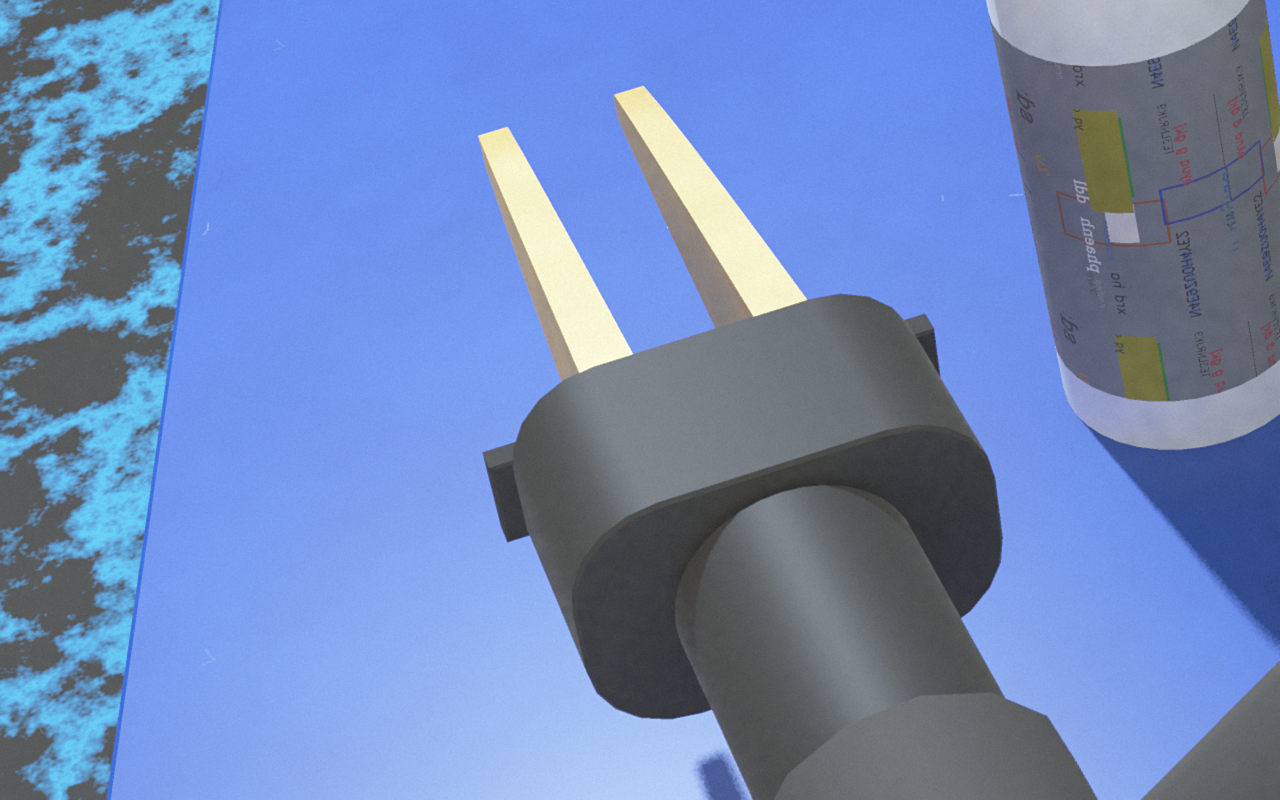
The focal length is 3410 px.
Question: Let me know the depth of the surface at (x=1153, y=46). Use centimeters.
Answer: 71.7cm

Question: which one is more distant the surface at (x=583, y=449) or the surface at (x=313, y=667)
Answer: the surface at (x=313, y=667)

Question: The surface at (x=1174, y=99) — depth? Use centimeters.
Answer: 72.6cm

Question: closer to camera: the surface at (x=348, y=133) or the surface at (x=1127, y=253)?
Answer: the surface at (x=1127, y=253)

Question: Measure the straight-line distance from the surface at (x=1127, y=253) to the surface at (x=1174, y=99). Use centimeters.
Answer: 4.3cm

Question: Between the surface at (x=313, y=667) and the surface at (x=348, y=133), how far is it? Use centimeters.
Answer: 21.6cm

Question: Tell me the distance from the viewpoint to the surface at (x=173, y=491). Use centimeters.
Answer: 86.4cm

